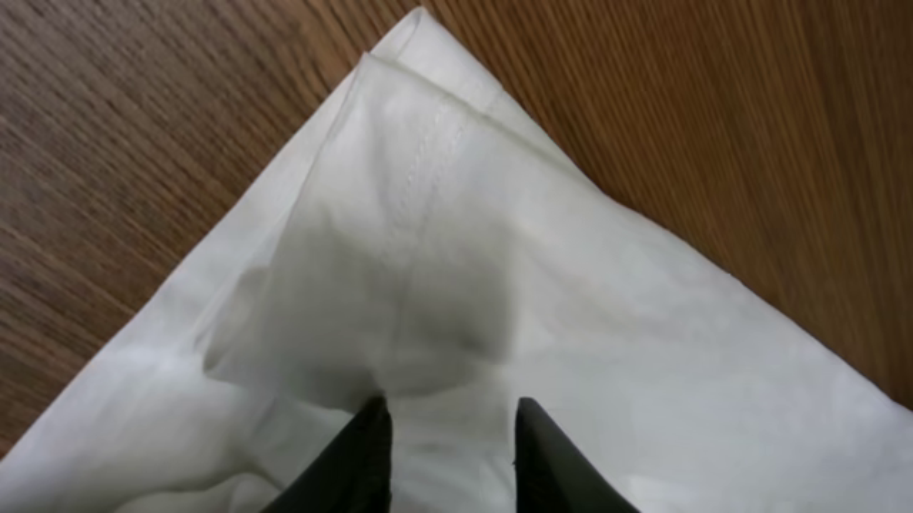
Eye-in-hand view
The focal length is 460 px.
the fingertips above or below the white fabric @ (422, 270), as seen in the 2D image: below
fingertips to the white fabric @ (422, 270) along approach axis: 3.0 cm
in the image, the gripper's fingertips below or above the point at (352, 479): above
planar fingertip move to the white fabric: left by 0.8 cm / up by 2.0 cm
